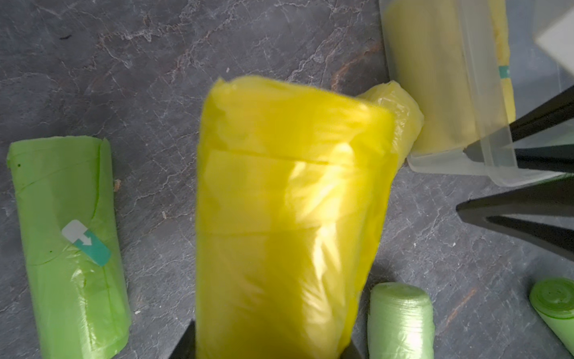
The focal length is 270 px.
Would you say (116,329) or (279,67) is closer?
(116,329)

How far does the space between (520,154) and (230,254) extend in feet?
0.758

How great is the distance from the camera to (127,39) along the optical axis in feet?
0.632

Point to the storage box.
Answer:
(487, 92)

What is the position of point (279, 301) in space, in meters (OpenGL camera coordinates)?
(-0.002, -0.027, -0.063)

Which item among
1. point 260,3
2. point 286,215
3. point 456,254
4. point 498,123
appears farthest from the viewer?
point 456,254

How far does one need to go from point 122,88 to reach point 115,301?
14.0 cm

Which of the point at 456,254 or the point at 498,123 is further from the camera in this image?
the point at 456,254

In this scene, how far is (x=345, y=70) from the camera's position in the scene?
0.861ft

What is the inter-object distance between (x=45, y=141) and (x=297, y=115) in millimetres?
157

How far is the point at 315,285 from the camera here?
64 mm

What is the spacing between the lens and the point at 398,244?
0.917 ft

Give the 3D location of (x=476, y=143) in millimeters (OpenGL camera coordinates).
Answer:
(142, 25, -220)

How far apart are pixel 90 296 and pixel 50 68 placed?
149 mm

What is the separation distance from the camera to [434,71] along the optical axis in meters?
0.244

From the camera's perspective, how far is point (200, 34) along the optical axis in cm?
21.3

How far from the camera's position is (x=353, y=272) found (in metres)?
0.071

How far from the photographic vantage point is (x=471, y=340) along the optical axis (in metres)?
0.312
